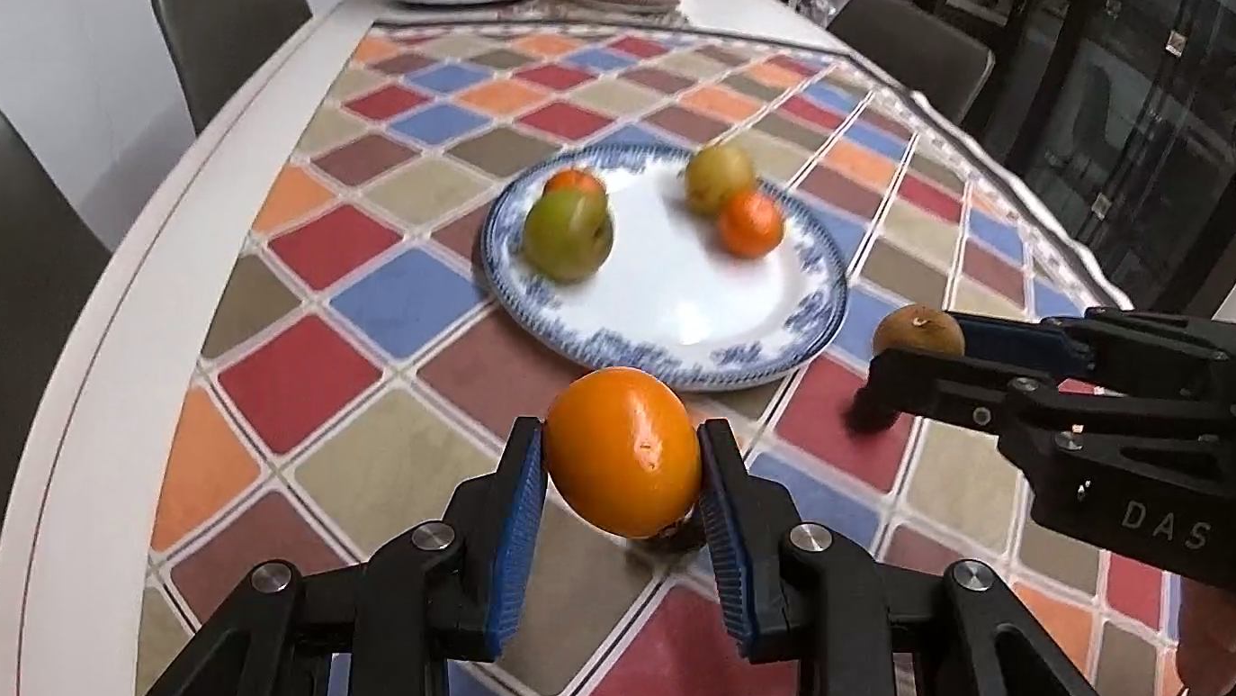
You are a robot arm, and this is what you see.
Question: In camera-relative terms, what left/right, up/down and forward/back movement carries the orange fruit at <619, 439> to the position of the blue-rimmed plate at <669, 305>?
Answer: Right: 2.6 centimetres, then up: 2.1 centimetres, then forward: 19.4 centimetres

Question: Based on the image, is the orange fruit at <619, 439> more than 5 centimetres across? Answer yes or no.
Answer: No

